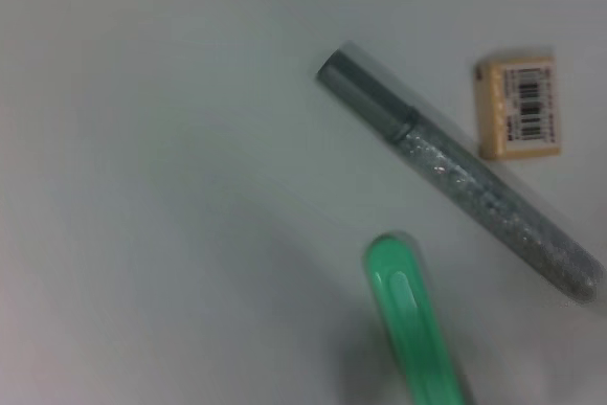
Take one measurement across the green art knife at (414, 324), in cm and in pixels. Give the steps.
Actual span ≈ 1.5 cm
Opposite edges: (389, 334), (434, 318)
Apparent span = √((434 − 389)² + (334 − 318)²) = 48 px
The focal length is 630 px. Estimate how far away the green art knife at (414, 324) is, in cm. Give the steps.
Depth = focal length × actual span / apparent span = 630 × 1.5 / 48 = 19.7 cm
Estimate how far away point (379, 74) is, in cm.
20.4
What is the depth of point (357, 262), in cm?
20.5
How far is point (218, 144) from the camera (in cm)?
19.9
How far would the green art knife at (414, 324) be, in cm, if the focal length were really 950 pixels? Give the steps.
Depth = focal length × actual span / apparent span = 950 × 1.5 / 48 = 29.7 cm
